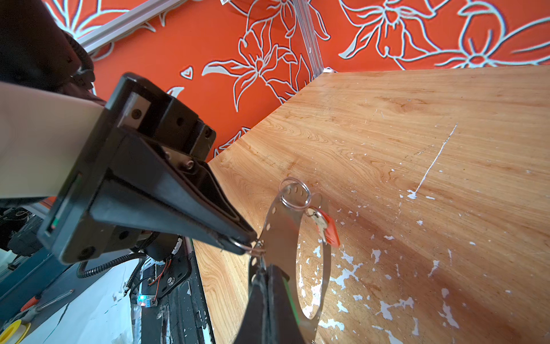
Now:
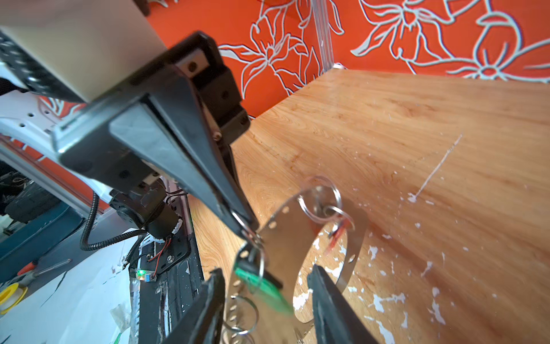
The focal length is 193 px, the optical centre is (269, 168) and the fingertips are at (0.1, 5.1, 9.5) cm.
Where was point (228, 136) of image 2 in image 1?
[201, 155]
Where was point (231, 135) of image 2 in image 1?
[203, 152]
